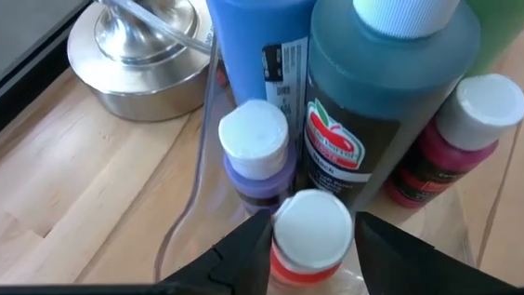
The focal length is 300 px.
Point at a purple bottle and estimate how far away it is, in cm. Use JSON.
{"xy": [257, 158], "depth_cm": 11.4}
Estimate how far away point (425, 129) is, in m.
0.14
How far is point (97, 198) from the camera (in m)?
0.22
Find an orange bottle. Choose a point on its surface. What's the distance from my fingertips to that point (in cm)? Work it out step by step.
Where the fingertips would meet: pixel (314, 223), depth ≈ 11.0 cm
Orange bottle: pixel (307, 244), depth ≈ 10.2 cm
Forward = object depth - fingertip depth = 10.2 - 11.0 = -0.8 cm
Right of the fingertips ≈ -0.3 cm
Down from the fingertips ≈ 0.6 cm
Distance = √(forward² + right² + down²) = √((-0.8)² + (-0.3)² + 0.6²) = 1.0 cm
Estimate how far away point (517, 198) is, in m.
0.21
